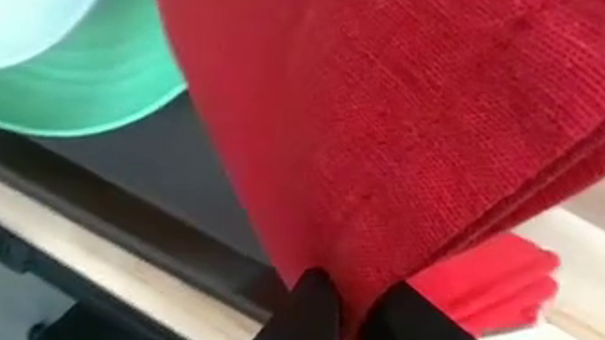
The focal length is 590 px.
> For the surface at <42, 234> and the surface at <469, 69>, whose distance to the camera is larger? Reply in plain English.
That's the surface at <42, 234>.
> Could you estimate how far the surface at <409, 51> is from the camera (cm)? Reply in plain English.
It's 8.6 cm away.
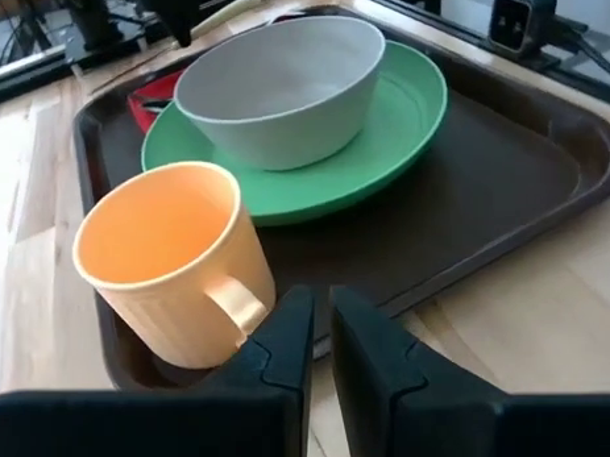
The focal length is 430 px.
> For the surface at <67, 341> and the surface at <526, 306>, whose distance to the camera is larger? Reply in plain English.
That's the surface at <67, 341>.
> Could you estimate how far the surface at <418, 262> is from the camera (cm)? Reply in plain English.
It's 27.0 cm away.
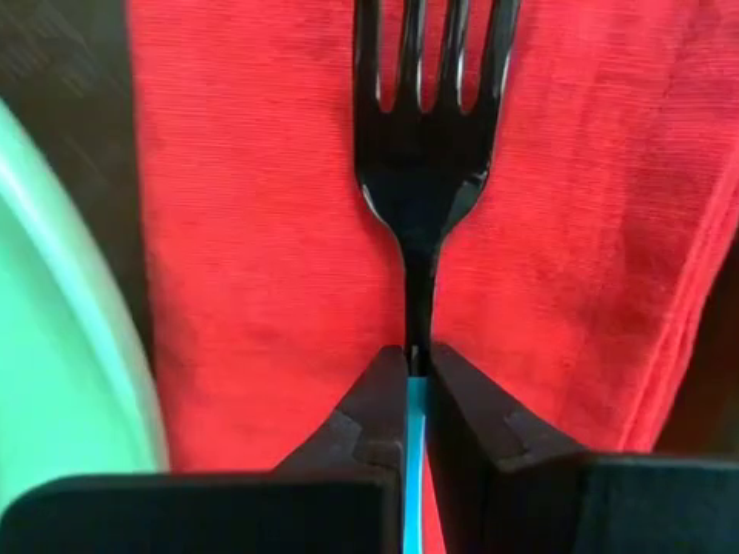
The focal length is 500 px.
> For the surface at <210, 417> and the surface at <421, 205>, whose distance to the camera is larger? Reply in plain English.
That's the surface at <210, 417>.
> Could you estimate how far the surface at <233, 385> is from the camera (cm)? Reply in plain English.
It's 11.5 cm away.
